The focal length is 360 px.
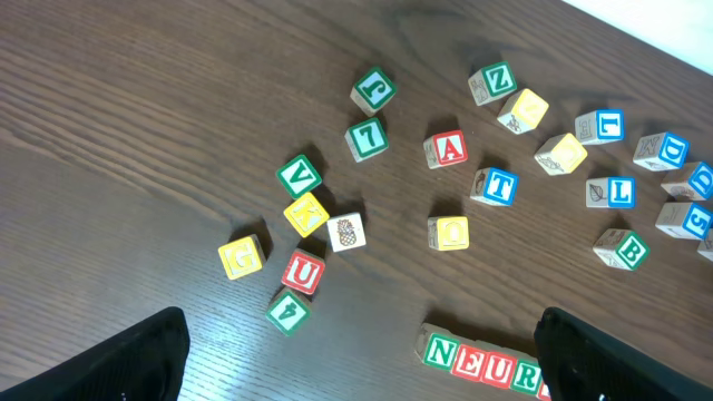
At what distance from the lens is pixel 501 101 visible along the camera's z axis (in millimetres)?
378

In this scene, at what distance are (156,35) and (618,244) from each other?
49.5cm

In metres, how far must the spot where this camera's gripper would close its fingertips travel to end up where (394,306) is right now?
0.276

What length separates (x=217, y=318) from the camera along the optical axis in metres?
0.338

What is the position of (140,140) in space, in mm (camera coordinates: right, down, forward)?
(-202, -56, 332)

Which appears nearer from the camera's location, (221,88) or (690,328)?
(221,88)

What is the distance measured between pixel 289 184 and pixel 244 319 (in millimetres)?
136

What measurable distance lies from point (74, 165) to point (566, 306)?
1.655 feet

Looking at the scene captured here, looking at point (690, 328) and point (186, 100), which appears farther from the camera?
point (690, 328)

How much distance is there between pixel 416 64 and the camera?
1.208 ft

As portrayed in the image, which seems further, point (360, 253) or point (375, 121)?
point (360, 253)

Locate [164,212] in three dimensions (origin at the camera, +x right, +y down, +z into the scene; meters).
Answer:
(-0.180, 0.010, 0.333)

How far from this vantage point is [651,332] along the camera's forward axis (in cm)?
39.6

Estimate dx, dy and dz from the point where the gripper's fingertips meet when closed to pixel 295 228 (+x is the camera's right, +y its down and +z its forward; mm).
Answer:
(-60, -7, 253)

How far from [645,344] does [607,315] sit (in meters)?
0.057

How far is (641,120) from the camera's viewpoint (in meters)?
0.400

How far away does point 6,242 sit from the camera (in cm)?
31.6

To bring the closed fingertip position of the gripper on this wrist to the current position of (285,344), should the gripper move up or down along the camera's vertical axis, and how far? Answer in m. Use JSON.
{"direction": "down", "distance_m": 0.104}

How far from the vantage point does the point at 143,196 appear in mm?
331

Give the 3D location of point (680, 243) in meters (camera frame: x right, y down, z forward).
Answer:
(0.361, 0.048, 0.403)

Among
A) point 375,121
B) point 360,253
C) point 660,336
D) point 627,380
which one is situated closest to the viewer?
point 627,380

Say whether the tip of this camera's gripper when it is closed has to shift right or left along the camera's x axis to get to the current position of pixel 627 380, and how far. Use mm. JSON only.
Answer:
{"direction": "right", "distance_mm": 49}

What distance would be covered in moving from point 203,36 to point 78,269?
0.796 feet

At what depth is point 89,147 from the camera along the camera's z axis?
1.071 feet

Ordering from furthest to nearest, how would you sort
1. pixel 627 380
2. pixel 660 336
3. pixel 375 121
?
pixel 660 336, pixel 375 121, pixel 627 380

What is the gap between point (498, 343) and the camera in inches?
14.69

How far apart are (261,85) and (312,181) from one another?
0.364ft
